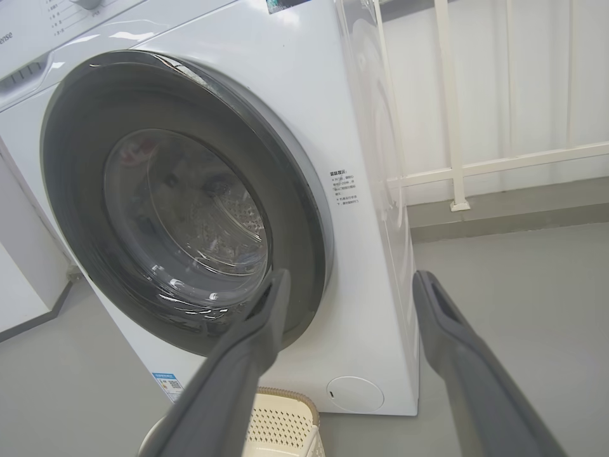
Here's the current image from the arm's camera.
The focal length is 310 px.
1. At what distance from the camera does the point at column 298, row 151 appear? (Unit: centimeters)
Approx. 37.3 centimeters.
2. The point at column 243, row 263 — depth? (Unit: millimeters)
Approx. 523 millimeters.
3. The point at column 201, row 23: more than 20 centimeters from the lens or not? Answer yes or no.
Yes.
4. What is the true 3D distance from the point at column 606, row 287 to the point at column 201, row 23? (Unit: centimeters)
Approx. 94.7 centimeters.
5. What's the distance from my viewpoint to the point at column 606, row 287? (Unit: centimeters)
Approx. 63.9 centimeters.
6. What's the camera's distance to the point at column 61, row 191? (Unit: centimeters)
Approx. 50.1 centimeters.
